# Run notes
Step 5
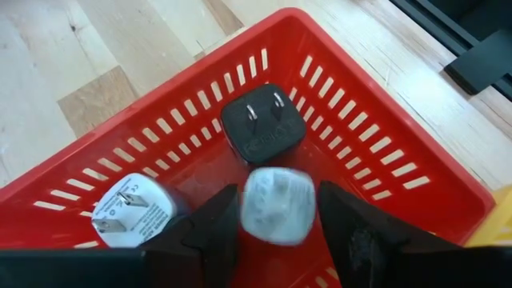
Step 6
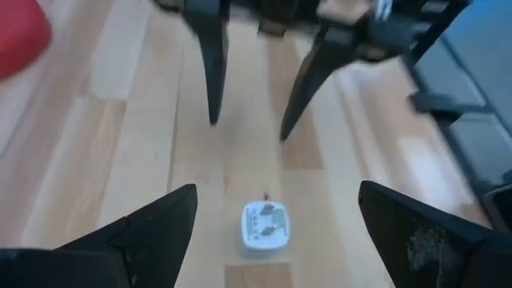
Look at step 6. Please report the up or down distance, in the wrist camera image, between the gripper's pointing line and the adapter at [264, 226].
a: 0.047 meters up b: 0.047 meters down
b
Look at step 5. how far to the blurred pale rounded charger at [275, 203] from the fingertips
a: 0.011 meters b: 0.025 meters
a
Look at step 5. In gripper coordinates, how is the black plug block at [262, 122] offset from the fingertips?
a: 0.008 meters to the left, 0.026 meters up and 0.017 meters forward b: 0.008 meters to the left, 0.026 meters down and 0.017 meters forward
a
